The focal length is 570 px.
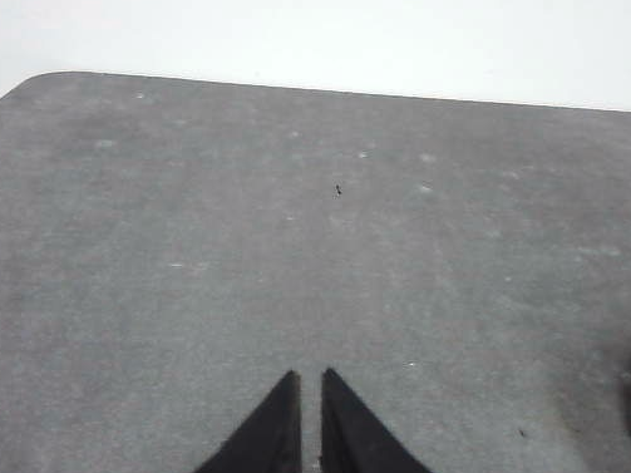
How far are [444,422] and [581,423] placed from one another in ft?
0.224

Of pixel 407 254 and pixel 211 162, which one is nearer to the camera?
pixel 407 254

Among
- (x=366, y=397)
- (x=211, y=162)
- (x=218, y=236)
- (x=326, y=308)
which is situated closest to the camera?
(x=366, y=397)

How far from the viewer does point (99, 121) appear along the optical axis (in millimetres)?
560

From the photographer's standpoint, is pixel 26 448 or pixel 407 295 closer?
pixel 26 448

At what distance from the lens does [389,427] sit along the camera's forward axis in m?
0.266

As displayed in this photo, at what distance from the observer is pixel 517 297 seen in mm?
366

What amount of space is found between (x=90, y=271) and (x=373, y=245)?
18.8cm

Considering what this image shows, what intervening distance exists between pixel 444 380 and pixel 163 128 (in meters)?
0.385

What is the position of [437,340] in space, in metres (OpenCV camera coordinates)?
(0.069, 0.059, 0.323)

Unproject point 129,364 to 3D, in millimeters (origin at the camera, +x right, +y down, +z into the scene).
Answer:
(-93, 65, 285)

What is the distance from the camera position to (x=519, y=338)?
0.331 meters

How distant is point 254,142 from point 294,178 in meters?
0.085

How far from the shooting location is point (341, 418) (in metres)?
0.097

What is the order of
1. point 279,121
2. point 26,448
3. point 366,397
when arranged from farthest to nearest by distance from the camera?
point 279,121
point 366,397
point 26,448

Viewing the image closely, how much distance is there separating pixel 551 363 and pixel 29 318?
28.6 centimetres

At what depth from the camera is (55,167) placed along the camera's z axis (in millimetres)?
465

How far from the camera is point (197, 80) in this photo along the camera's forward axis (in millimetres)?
696

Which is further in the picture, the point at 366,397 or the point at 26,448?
the point at 366,397

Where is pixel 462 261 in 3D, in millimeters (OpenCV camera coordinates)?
(102, 18, 398)

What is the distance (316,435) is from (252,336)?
73 millimetres

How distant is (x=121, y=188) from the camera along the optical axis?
1.460 feet

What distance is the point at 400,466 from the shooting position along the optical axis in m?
0.082
